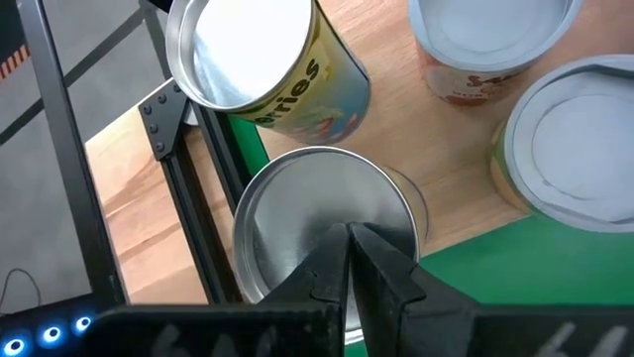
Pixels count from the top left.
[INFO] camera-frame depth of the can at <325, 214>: 0.114 m.
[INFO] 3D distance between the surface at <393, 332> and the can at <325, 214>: 0.056 m.
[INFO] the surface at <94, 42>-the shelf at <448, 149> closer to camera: The shelf at <448, 149>.
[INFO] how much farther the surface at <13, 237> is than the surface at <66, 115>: 1.587 m.
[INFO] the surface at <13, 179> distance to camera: 1.709 m.
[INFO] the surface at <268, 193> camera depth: 0.122 m.
